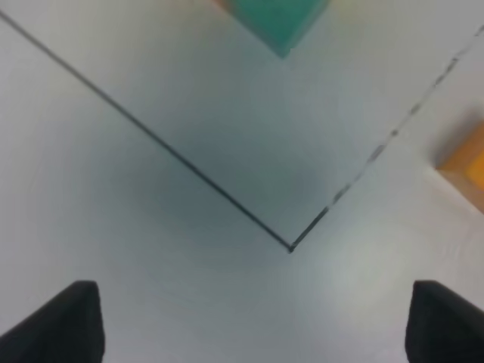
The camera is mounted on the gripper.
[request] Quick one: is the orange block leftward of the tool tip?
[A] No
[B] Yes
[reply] [A] No
